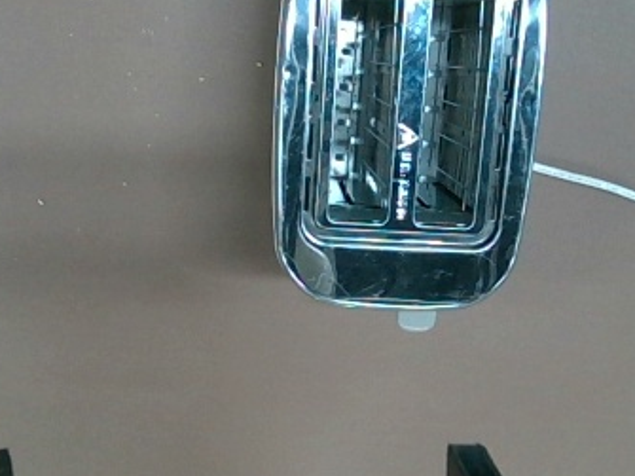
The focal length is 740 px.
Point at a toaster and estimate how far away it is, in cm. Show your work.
Position in the image: (414, 126)
Edge pixels: (276, 94), (539, 109)
Apparent size = √((539 − 276)² + (109 − 94)²) = 263 px
Physical size ≈ 15.4 cm
Depth = focal length × physical size ÷ apparent size = 740 × 15.4 ÷ 263 = 43.3 cm
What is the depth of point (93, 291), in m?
0.63
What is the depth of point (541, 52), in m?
0.42
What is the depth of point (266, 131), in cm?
60.7
